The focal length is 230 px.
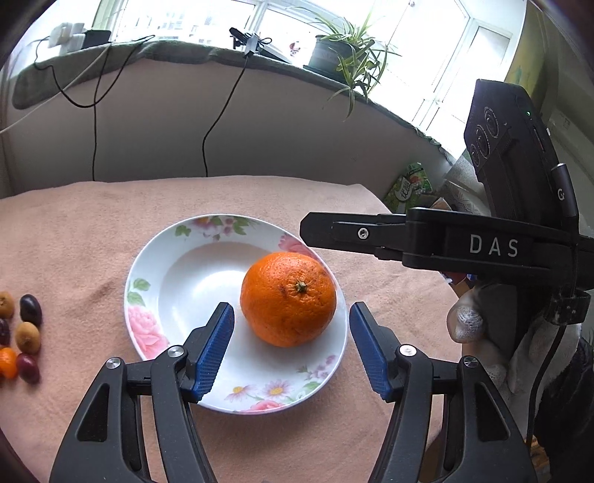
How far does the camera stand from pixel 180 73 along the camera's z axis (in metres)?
0.265

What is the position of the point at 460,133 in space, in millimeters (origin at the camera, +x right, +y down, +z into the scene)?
(1408, -949, 1346)

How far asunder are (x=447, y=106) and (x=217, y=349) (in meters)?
2.260

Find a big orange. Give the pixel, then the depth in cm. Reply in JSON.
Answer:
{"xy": [288, 299], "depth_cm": 14.5}

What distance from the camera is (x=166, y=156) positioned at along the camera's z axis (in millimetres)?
363

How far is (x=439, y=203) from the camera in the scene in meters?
0.683

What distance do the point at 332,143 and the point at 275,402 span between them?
1.832 feet

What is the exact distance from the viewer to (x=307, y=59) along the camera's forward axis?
456 mm

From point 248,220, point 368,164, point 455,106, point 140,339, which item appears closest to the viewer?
point 140,339

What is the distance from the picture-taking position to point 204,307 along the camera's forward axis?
0.570 ft

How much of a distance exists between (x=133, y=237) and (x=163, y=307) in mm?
97

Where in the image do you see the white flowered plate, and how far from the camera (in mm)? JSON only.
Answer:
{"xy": [193, 282], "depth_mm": 183}

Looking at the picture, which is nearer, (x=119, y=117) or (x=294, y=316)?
(x=294, y=316)

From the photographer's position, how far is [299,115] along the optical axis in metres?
0.432

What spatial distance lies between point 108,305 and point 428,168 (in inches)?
42.34

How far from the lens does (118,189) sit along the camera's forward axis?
0.740 ft

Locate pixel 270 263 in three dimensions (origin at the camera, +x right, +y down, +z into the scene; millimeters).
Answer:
(-16, 12, 162)

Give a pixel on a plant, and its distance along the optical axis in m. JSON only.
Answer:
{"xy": [345, 56], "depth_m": 0.343}

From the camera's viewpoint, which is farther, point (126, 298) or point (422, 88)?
point (422, 88)

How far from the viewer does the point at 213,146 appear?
1.308 ft
